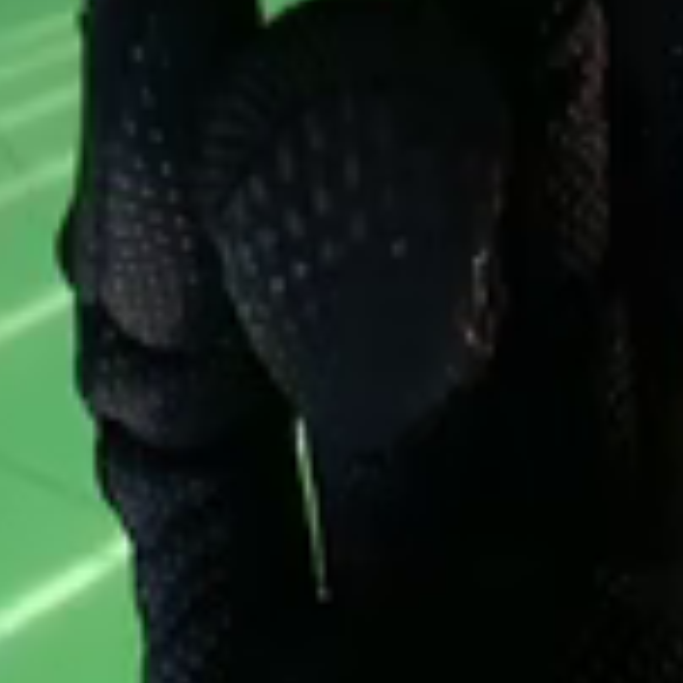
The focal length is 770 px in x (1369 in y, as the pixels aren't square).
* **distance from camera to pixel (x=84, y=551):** 79.2 centimetres.
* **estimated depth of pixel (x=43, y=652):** 79.1 centimetres.
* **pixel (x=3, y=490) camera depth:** 75.7 centimetres.
